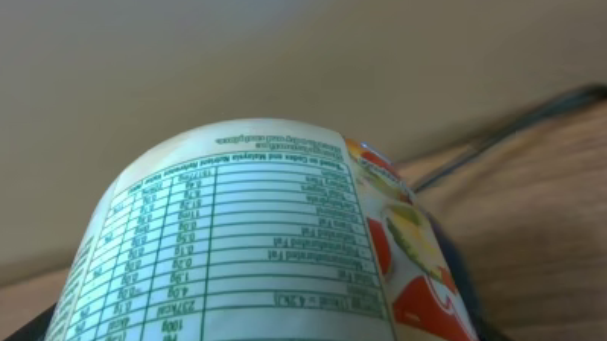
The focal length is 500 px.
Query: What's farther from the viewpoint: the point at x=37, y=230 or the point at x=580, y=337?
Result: the point at x=37, y=230
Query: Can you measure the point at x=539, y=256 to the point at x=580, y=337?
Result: 38mm
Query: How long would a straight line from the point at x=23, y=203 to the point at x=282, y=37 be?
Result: 267mm
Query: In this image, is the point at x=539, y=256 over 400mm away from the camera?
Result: no
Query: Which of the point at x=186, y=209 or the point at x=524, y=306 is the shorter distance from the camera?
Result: the point at x=186, y=209
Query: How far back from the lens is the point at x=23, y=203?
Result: 365mm
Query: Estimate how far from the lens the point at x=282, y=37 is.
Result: 217mm
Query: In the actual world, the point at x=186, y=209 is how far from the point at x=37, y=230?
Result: 395mm
